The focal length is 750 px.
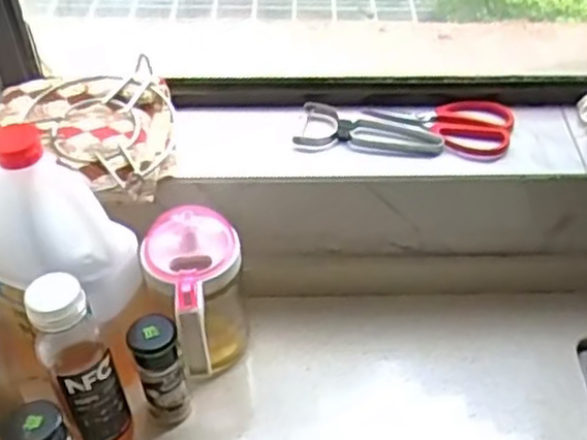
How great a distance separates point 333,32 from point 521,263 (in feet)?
1.321

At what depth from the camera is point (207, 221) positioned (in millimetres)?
652

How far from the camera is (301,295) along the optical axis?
772 mm

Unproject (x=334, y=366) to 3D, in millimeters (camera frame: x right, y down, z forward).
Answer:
(39, 138, 708)

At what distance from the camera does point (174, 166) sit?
27.26 inches

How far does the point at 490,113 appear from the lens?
74.0cm

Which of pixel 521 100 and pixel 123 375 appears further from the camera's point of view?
pixel 521 100

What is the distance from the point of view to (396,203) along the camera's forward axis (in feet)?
2.351

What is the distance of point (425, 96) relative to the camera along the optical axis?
2.481ft

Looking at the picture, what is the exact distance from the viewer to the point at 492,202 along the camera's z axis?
710 mm

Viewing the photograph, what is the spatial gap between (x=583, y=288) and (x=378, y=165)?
0.257 meters

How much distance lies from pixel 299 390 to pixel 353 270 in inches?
5.47

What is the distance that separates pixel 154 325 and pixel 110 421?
0.295 ft

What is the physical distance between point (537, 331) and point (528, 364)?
4.7 centimetres

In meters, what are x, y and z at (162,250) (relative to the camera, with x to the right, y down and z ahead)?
(-0.109, 0.026, 0.633)

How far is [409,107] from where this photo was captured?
754mm

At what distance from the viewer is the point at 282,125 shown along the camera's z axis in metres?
0.737

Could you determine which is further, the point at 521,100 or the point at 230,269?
the point at 521,100

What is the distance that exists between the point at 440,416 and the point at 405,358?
0.234 ft

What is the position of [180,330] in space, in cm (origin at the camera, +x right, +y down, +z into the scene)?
(-9.0, 8.8, 60.4)

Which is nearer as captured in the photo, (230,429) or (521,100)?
(230,429)
